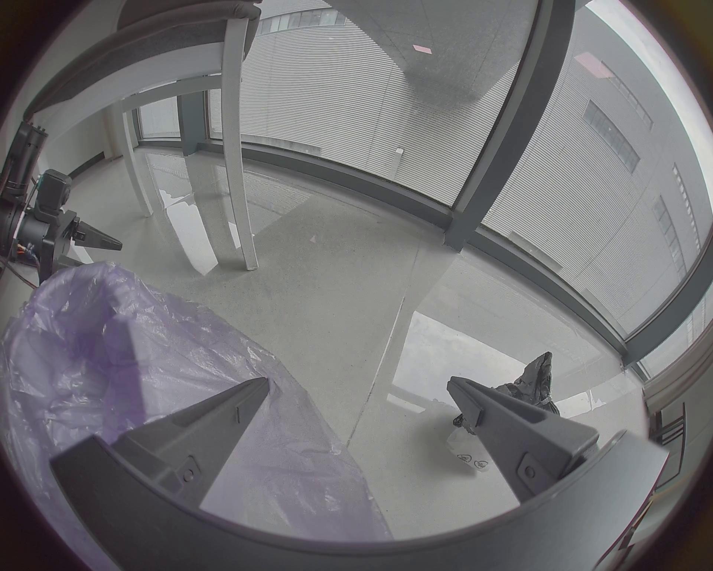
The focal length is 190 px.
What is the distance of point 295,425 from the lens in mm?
231

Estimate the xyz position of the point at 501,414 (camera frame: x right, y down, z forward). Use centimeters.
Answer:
(5.3, 4.6, 5.1)

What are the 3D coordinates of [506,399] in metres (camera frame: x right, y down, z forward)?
(0.058, 0.043, 0.055)

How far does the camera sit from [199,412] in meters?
0.047

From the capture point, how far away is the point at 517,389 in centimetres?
20.2

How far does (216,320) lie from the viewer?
1.007 ft

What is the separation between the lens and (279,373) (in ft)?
0.903

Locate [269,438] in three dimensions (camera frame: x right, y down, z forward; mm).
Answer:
(-118, 212, 211)

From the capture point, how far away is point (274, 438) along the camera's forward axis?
213 millimetres

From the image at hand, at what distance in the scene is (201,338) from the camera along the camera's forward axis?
0.896 ft

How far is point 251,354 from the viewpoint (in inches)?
11.17

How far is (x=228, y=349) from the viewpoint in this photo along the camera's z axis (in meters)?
0.276
